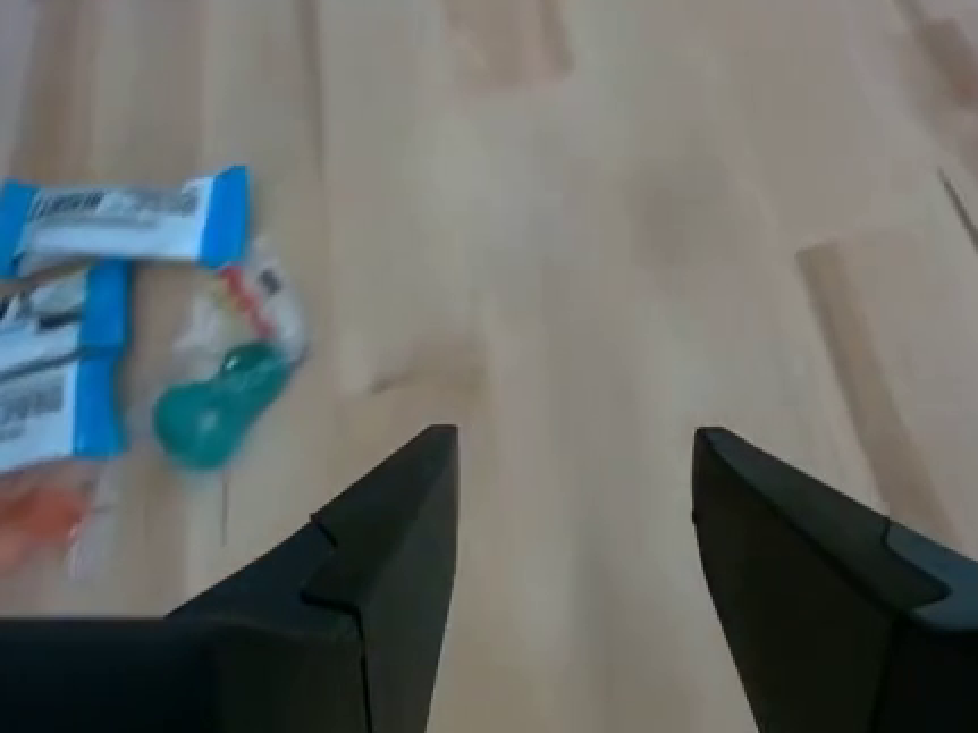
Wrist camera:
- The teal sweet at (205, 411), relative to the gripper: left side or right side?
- Left.
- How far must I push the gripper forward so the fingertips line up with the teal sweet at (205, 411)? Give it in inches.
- Roughly 3.5 inches.
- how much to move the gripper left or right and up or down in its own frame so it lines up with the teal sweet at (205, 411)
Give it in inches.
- 3.9 inches to the left, then 1.3 inches down.
